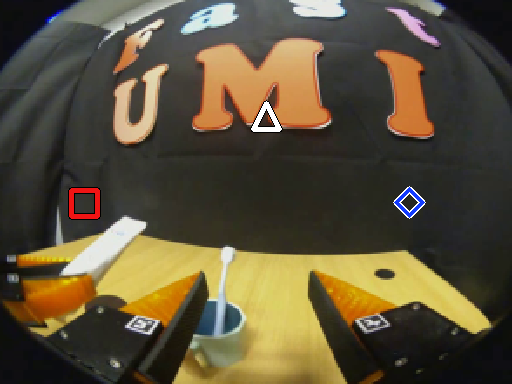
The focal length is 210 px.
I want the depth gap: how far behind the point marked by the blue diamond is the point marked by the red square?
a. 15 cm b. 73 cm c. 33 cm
a.
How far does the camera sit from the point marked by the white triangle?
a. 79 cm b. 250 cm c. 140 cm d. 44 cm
d.
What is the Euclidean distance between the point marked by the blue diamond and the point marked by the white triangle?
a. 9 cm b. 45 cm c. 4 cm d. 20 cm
b.
